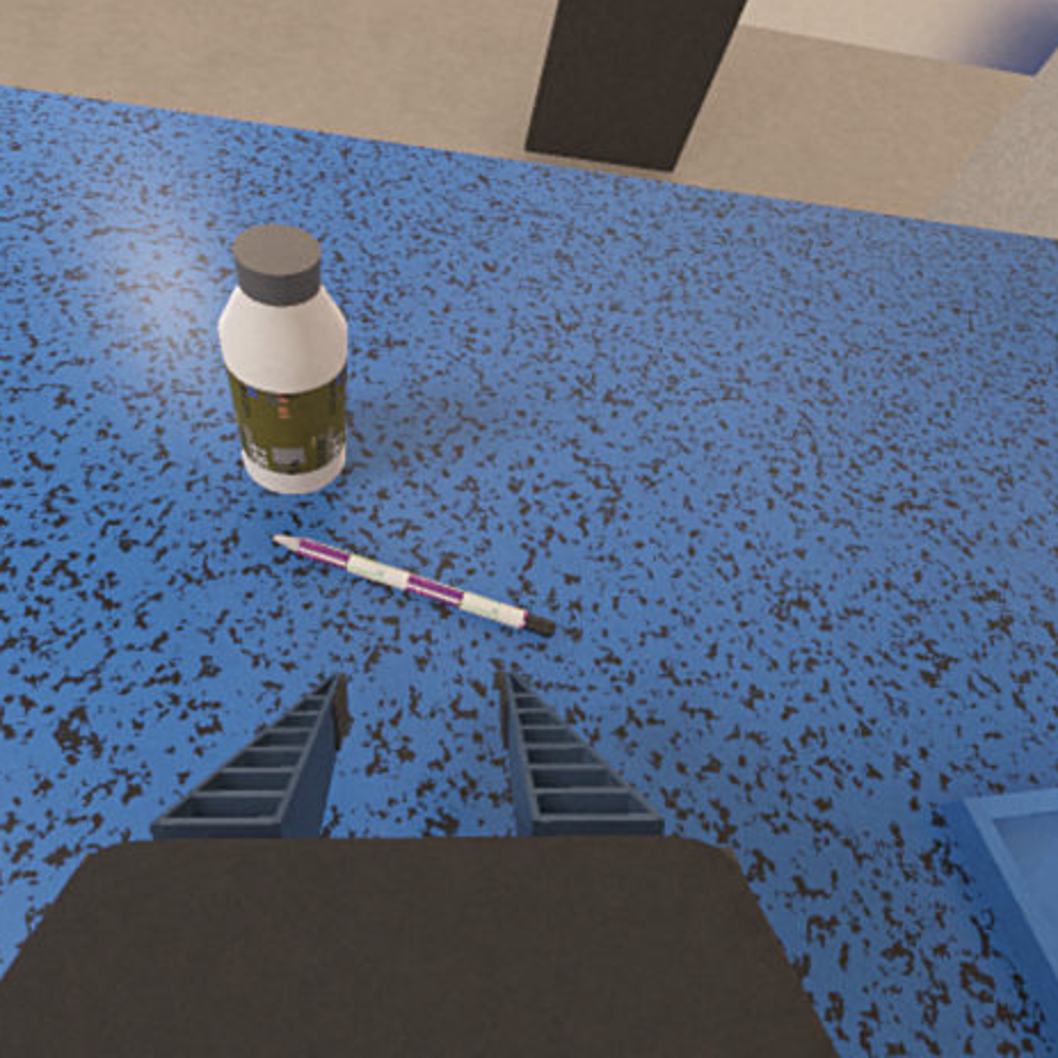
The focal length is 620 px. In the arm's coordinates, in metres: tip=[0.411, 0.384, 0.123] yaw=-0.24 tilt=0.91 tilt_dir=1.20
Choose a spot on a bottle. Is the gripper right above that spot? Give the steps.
Bottle: pixel (286, 362)
Going straight down, the gripper lands at: (406, 743)
Error right in the picture ≈ -0.055 m
Error up in the picture ≈ 0.115 m
Picture right, in the arm's axes = (cos(yaw), sin(yaw)) = (cos(-0.24), sin(-0.24)) = (0.971, -0.238)
Picture up, in the arm's axes = (-sin(yaw), cos(yaw)) = (0.238, 0.971)
Move = error right · picture right + error up · picture up = -0.055 · (0.971, -0.238) + 0.115 · (0.238, 0.971) = (-0.026, 0.125) m
Target = tip + move = (0.411, 0.384) + (-0.026, 0.125) = (0.385, 0.509) m
Distance to move = √((-0.026)² + 0.125²) = 0.128 m
Lined up (within 0.02 m)? 0.128 ≥ 0.02, so no
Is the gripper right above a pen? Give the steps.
Pen: pixel (419, 586)
Going straight down, the gripper lands at: (406, 743)
Error right in the picture ≈ 0.003 m
Error up in the picture ≈ 0.065 m
Picture right, in the arm's axes = (cos(yaw), sin(yaw)) = (cos(-0.24), sin(-0.24)) = (0.971, -0.238)
Picture up, in the arm's axes = (-sin(yaw), cos(yaw)) = (0.238, 0.971)
Move = error right · picture right + error up · picture up = 0.003 · (0.971, -0.238) + 0.065 · (0.238, 0.971) = (0.018, 0.062) m
Target = tip + move = (0.411, 0.384) + (0.018, 0.062) = (0.429, 0.446) m
Distance to move = √(0.018² + 0.062²) = 0.065 m
Lined up (within 0.02 m)? 0.065 ≥ 0.02, so no
